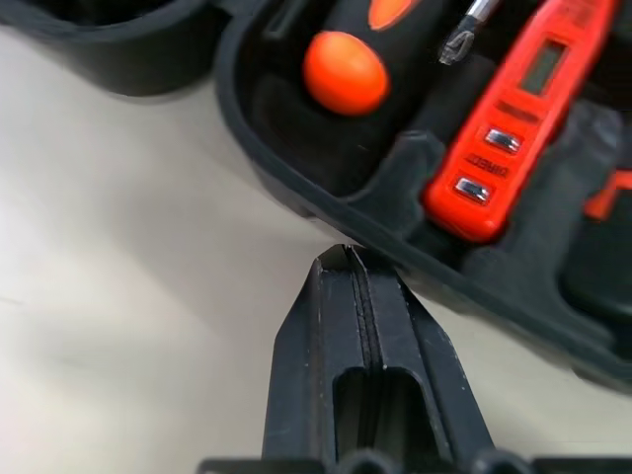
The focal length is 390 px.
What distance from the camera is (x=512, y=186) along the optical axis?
0.325 feet

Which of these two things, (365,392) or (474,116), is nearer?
(365,392)

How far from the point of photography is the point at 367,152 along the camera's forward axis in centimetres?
11.2

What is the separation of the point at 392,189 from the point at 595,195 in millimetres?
53

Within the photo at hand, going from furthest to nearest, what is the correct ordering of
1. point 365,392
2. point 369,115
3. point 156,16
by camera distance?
1. point 369,115
2. point 156,16
3. point 365,392

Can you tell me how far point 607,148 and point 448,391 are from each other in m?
0.089

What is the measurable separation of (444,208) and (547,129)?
0.111 feet

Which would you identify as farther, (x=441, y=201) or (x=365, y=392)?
(x=441, y=201)

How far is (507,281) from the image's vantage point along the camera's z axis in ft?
0.309

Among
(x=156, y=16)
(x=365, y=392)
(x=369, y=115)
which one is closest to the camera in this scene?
(x=365, y=392)

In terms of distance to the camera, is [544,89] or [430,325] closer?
[430,325]

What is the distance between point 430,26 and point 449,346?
87mm

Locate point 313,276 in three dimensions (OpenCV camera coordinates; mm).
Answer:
(-1, 8, 78)

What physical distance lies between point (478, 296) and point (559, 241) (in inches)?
1.60

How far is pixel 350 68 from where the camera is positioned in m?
0.103

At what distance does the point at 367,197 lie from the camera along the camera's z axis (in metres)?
0.103

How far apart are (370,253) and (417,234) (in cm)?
2.5

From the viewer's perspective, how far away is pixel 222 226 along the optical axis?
0.110 m

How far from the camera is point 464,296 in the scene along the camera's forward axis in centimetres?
7.4

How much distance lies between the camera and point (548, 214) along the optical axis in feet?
0.326

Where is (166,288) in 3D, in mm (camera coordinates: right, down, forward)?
(-41, 14, 107)

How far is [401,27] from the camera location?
10.4cm

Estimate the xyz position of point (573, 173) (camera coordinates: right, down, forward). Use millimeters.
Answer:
(68, -17, 102)
